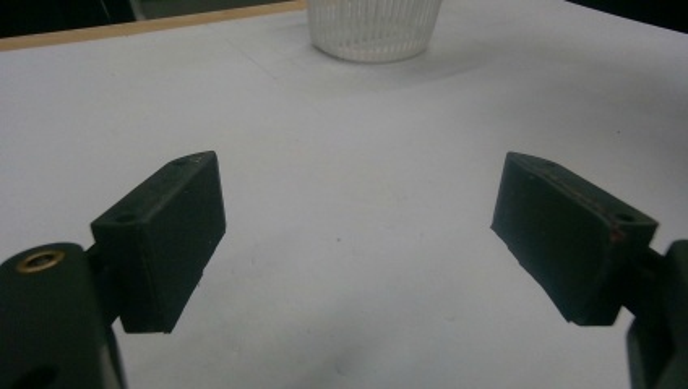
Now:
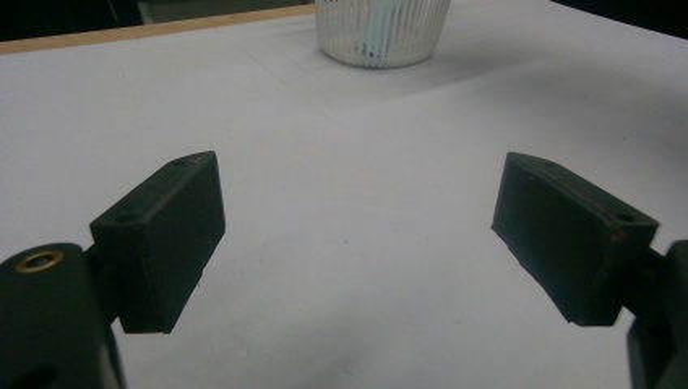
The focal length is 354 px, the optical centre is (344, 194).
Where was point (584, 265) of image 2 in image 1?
on the gripper
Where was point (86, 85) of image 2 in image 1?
[75, 83]
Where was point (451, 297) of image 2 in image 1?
[445, 294]
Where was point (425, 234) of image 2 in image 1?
[419, 230]
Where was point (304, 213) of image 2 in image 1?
[296, 211]
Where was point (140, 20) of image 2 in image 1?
[132, 16]
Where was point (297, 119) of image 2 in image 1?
[290, 115]
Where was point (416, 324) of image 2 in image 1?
[409, 322]
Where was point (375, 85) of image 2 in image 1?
[369, 80]
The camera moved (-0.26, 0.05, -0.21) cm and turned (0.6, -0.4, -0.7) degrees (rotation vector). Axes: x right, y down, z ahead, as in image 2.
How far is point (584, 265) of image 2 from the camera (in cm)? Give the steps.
Match in image 1: it moves with the camera, so can't triangulate
Depth by eye ≈ 7.4 cm
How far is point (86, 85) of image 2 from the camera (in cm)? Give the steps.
Match in image 1: (75, 83)
Lens distortion: small
Without the rotation = (75, 83) rotated by (-0.6, 0.4, 0.7) degrees = (81, 84)
Shift in x = 81 - 86 = -5 px, too small to triangulate
Depth by eye ≈ 27.5 cm
